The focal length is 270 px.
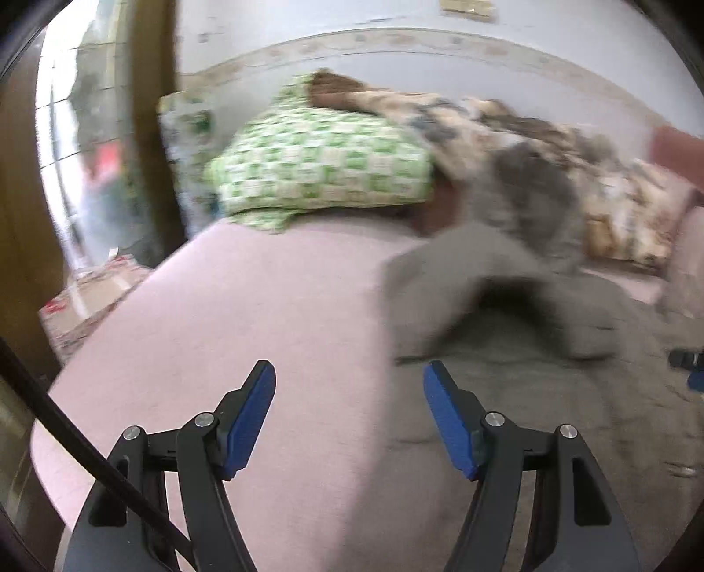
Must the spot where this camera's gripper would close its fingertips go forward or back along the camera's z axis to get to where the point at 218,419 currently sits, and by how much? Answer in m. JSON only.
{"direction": "back", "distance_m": 0.059}

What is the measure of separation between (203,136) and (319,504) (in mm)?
978

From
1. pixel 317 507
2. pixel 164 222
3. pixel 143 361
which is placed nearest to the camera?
pixel 317 507

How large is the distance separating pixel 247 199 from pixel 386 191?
1.051 ft

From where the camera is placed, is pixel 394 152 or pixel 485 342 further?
pixel 394 152

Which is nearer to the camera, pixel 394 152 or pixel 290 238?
pixel 394 152

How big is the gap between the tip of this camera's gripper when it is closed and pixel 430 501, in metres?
0.120

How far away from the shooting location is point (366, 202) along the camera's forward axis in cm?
53.5

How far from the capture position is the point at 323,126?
1.624ft

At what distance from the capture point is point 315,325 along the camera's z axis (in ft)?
1.116

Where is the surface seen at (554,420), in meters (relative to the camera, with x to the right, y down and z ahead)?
(0.185, 0.114, 0.173)

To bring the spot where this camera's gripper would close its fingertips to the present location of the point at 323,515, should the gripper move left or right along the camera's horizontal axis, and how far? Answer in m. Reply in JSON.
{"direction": "left", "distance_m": 0.020}

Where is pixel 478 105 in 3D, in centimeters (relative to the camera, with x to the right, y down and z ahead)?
(35.2, -52.2, 55.0)

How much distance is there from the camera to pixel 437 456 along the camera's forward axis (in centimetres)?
16.5

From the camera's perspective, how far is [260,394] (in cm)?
9.4

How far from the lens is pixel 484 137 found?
491mm

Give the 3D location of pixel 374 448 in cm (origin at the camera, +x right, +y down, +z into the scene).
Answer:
(2.1, 13.3, 20.7)

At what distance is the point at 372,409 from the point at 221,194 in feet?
2.053

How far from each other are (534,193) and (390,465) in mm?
548

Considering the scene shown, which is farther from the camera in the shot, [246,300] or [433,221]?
[433,221]

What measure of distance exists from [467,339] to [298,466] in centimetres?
19.8

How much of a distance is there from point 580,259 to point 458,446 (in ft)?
1.712

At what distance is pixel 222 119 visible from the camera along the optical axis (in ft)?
2.566

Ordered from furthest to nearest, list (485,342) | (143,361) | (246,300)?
(246,300)
(143,361)
(485,342)

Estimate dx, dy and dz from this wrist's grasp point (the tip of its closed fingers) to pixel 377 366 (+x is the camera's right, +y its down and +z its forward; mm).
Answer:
(29, 43, 153)

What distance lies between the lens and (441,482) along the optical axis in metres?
0.149

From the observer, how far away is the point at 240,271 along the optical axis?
0.454 metres
